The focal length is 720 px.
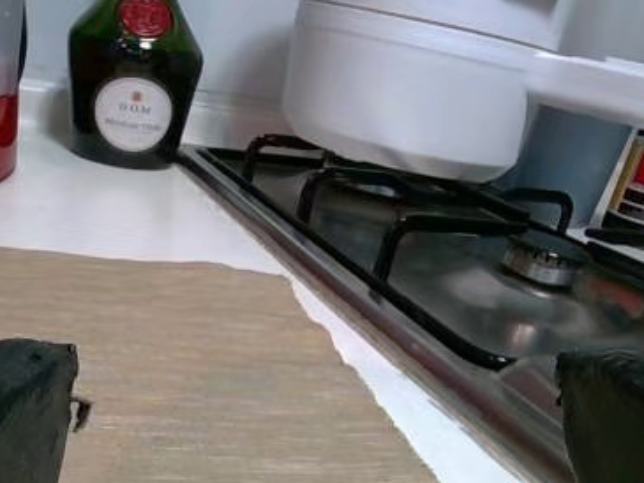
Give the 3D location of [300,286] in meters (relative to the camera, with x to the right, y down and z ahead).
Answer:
(-0.012, 0.024, 0.379)

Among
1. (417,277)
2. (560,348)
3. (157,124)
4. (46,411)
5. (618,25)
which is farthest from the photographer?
(618,25)

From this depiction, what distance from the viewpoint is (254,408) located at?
0.785 feet

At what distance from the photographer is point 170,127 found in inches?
21.67

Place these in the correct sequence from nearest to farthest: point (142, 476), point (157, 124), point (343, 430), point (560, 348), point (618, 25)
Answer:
point (142, 476) → point (343, 430) → point (560, 348) → point (157, 124) → point (618, 25)

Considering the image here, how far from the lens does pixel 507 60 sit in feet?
1.59

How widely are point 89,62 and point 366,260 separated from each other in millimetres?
269

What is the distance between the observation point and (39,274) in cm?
30.9

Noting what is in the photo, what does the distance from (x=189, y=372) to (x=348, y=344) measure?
0.288 ft

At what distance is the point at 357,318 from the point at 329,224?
128mm

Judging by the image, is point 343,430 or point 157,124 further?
point 157,124

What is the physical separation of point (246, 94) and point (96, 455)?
53.1cm

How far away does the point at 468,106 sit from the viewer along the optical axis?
48.5 centimetres

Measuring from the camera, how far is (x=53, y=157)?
1.743ft

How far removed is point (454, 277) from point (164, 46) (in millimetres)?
278

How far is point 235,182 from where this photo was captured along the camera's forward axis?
21.29 inches

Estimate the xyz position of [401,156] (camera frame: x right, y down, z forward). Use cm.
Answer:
(5.3, -5.7, 49.3)

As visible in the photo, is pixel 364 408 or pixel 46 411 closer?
pixel 46 411

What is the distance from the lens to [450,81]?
47.7cm

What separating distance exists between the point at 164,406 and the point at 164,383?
0.053 feet

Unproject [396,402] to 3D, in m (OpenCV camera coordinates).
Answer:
(0.028, 0.063, 0.275)

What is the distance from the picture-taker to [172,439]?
0.692 ft

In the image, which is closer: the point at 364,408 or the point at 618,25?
the point at 364,408
